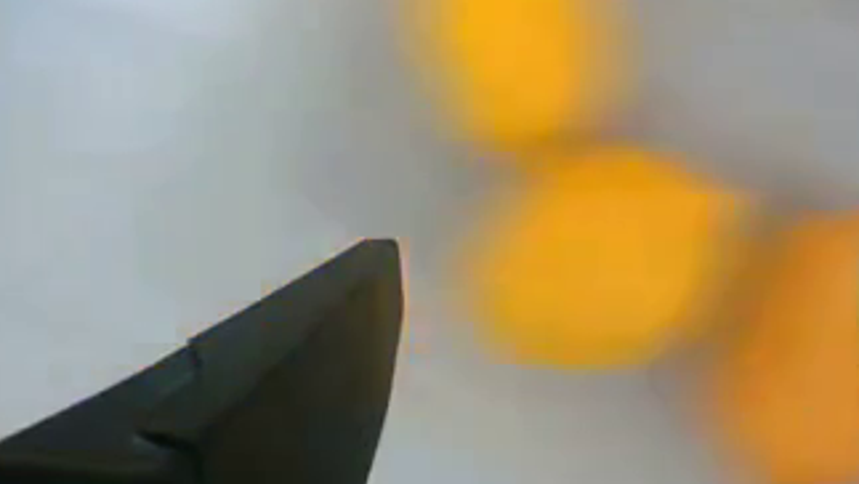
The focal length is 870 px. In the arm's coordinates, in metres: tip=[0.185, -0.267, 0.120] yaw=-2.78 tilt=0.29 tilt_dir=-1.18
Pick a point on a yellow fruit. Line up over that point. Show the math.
Yellow fruit: pixel (597, 261)
Spot straight below the gripper: (608, 177)
Offset right in the image ≈ -0.003 m
Offset up in the image ≈ -0.019 m
Image right, in the arm's axes = (cos(yaw), sin(yaw)) = (cos(-2.78), sin(-2.78)) = (-0.935, -0.354)
Image up, in the arm's axes = (-sin(yaw), cos(yaw)) = (0.354, -0.935)
Move = offset right × image right + offset up × image up = -0.003 × (-0.935, -0.354) + (-0.019) × (0.354, -0.935) = (-0.004, 0.019) m
Target = tip + move = (0.185, -0.267) + (-0.004, 0.019) = (0.181, -0.248) m
Distance to move = √((-0.004)² + 0.019²) = 0.019 m
Lined up before the move (within 0.02 m)? 0.019 < 0.02, so yes
